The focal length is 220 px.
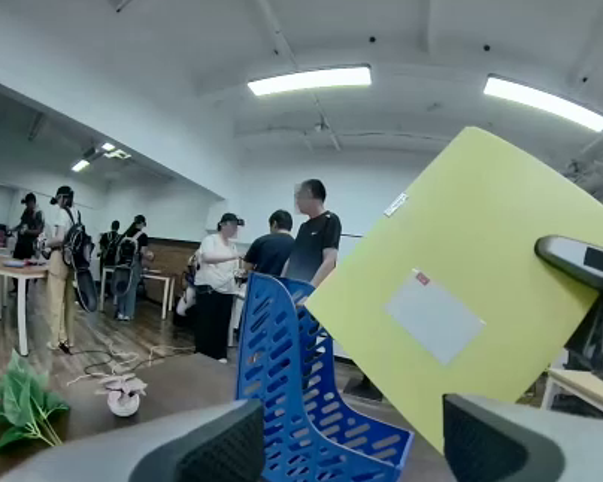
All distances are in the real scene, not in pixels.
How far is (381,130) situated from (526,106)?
1.69 metres

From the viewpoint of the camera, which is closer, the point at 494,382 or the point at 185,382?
the point at 494,382

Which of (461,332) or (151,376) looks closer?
(461,332)

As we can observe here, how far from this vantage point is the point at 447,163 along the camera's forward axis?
0.783ft

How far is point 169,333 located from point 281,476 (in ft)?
11.03

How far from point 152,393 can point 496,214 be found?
27.44 inches

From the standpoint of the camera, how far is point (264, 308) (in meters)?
0.29

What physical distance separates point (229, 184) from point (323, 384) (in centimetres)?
370.3

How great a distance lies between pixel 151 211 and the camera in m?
4.52

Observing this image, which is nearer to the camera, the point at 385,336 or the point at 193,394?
the point at 385,336

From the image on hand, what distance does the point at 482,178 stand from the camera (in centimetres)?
20.9

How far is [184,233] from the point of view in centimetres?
398.4

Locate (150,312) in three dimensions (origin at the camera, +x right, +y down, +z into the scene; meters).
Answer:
(-2.777, 1.156, 3.703)

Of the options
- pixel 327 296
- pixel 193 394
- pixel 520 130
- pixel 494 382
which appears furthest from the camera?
pixel 520 130

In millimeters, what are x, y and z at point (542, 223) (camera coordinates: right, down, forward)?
(243, -33, 155)

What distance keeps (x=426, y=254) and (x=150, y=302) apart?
553.6 cm

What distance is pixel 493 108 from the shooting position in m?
1.83

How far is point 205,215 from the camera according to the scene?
151.92 inches

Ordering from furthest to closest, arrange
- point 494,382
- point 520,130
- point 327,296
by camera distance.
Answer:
point 520,130 > point 327,296 > point 494,382

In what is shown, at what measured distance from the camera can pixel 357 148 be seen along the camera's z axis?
3.11 metres

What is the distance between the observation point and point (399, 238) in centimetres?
23.7

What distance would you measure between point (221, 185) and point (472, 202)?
3667mm

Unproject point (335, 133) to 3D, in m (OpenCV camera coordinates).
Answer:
(0.392, -1.414, 2.876)
